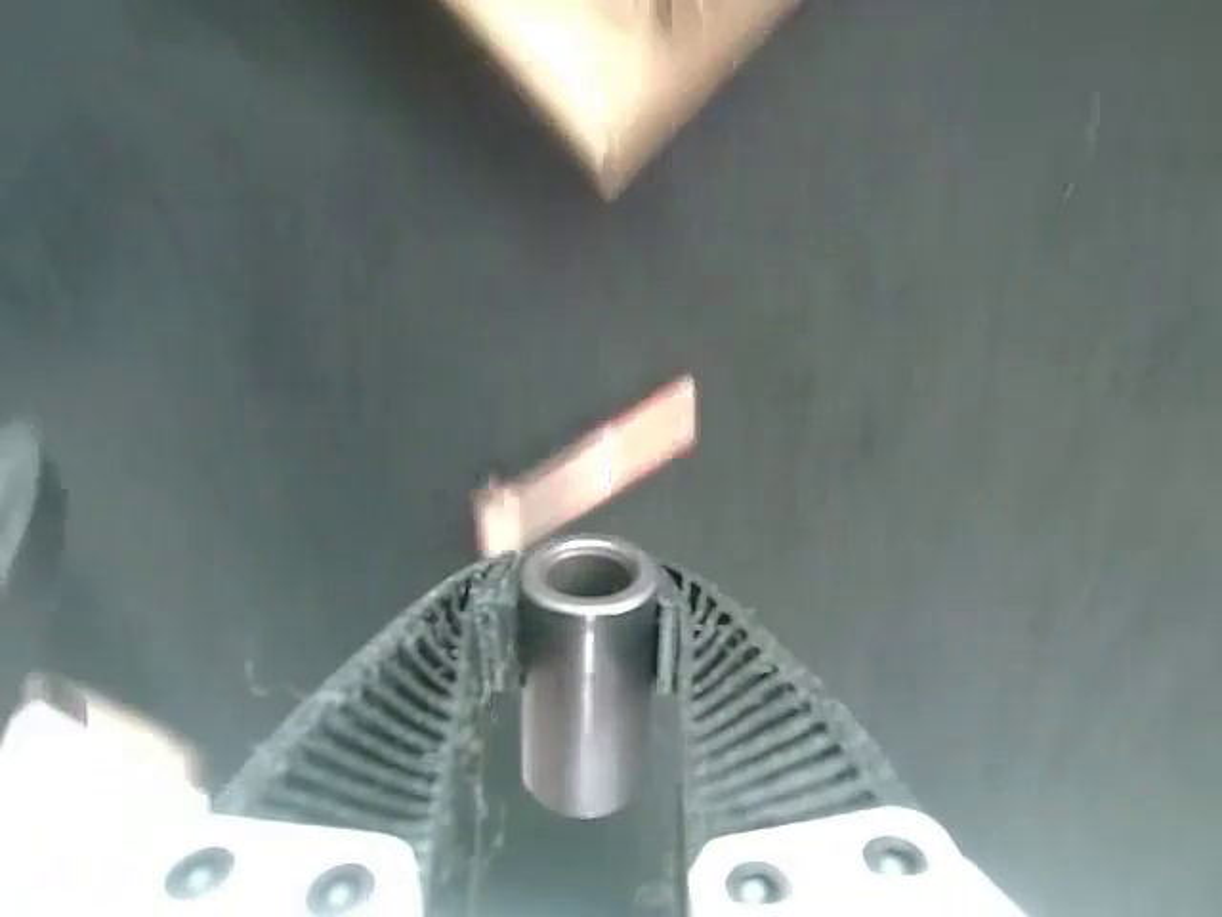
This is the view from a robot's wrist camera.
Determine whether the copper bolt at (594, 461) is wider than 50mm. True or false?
False
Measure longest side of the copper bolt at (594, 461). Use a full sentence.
The true length of the copper bolt at (594, 461), not its pixel size, is 82mm.
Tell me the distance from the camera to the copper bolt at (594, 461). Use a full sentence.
From where the picture was taken, the copper bolt at (594, 461) is about 277mm away.
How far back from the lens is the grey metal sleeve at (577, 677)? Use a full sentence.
The z-distance from the camera to the grey metal sleeve at (577, 677) is 113mm.
